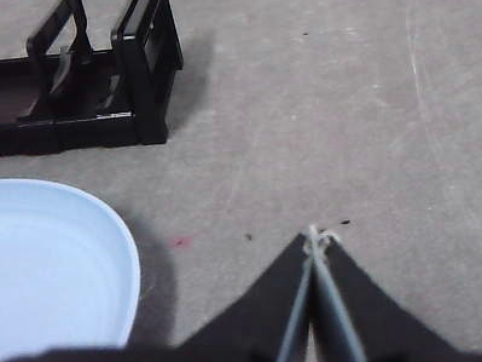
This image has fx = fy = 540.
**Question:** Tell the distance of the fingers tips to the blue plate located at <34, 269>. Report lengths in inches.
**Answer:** The blue plate located at <34, 269> is 8.3 in away.

